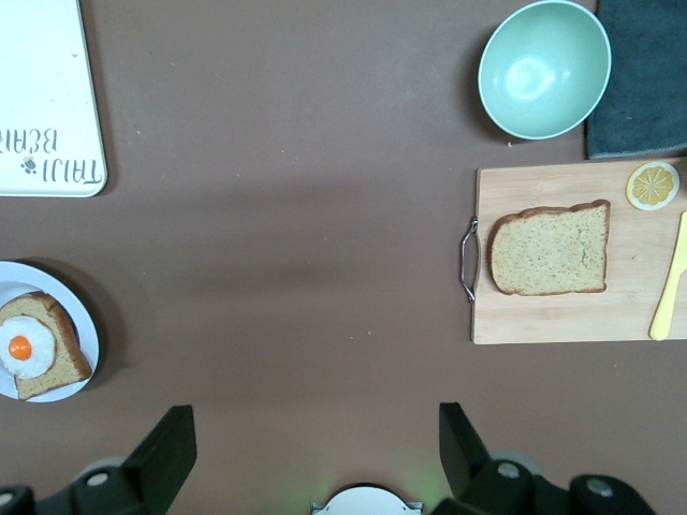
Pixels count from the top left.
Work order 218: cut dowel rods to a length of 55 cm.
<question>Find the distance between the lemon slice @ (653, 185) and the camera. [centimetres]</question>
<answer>48.9</answer>
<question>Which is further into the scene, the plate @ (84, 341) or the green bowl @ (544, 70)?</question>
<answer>plate</answer>
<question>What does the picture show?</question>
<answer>A brown tabletop seen from above holds several kitchen items and pieces of food, with black gripper parts along the bottom edge.</answer>
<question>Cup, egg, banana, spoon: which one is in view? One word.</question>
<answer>Egg</answer>
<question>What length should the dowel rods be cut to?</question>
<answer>55 cm</answer>
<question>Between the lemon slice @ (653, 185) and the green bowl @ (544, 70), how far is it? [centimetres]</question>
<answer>19.0</answer>
